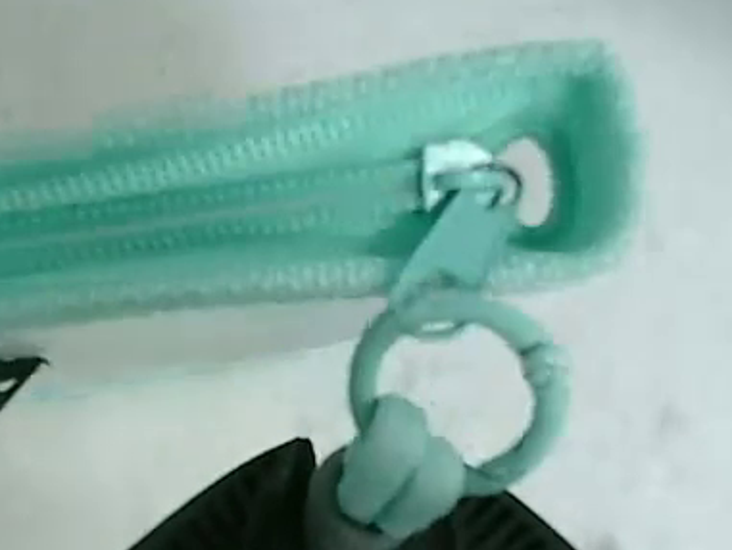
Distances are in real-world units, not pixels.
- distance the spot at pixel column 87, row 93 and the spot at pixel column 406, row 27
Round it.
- Approx. 12 cm.
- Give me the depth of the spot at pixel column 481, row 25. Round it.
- Approx. 33 cm.
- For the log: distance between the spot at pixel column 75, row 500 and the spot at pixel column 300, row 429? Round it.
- Approx. 8 cm.
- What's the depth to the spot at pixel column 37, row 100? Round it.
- Approx. 30 cm.
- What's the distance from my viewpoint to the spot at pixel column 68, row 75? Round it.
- Approx. 31 cm.
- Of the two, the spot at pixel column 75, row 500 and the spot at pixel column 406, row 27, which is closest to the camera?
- The spot at pixel column 75, row 500.
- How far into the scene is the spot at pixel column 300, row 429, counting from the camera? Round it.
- Approx. 30 cm.
